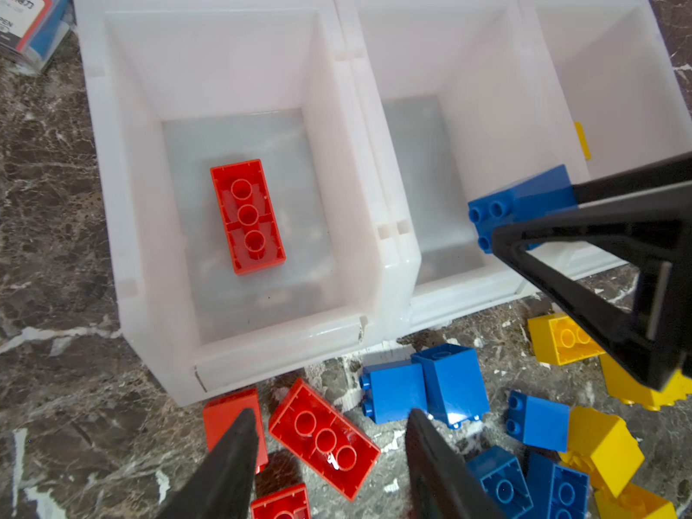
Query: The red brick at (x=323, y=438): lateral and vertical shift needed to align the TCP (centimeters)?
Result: left by 0.2 centimetres; down by 8.4 centimetres
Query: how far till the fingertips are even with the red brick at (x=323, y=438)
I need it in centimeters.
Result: 5.3 centimetres
